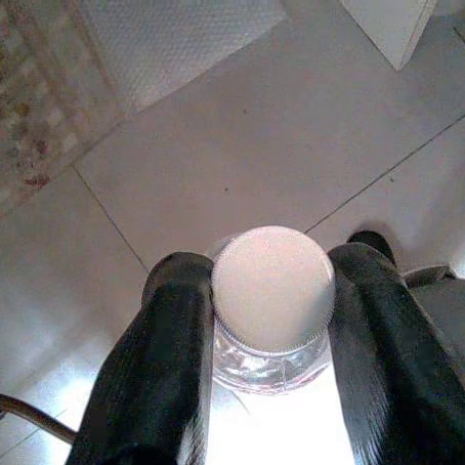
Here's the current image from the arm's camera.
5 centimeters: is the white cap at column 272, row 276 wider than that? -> No.
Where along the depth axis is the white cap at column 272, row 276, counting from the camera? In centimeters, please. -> Looks like 8.9 centimeters.
